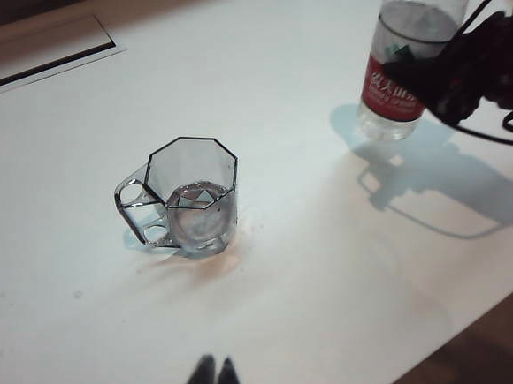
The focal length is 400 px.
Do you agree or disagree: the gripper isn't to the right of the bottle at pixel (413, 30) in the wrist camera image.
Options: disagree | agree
agree
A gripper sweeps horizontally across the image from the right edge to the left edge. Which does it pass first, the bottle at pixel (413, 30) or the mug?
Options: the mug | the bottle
the bottle
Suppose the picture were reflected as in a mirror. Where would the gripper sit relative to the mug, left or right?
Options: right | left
left
